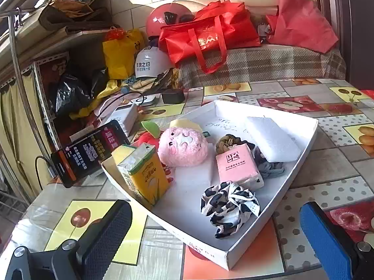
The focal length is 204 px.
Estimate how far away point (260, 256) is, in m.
0.187
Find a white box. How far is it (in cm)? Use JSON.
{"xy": [124, 118], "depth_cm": 46.6}
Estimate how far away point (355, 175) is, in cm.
26.2
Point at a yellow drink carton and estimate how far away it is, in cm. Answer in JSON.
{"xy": [146, 176], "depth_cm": 23.7}
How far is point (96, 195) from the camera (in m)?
0.287
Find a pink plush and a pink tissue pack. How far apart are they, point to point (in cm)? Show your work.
Pink plush: at (182, 147), depth ≈ 27.3 cm
Pink tissue pack: at (237, 166), depth ≈ 26.0 cm
Difference across the image ≈ 7.8 cm
Depth difference = 27.3 − 26.0 = 1.3 cm
Straight-line distance = √(difference across the image² + depth difference²) = √(7.8² + 1.3²) = 7.9 cm
